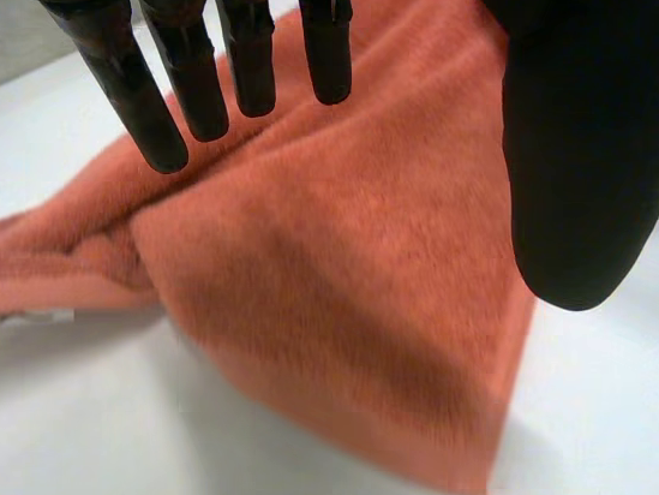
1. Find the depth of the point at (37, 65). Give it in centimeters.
Around 68.7 cm
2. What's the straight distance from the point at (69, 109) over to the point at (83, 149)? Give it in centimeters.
Around 12.9 cm
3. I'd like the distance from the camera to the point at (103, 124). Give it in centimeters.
Around 43.8 cm
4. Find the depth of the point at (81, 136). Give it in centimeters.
Around 43.0 cm
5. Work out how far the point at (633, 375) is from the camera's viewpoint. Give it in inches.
Around 8.3 in
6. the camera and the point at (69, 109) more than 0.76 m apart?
No
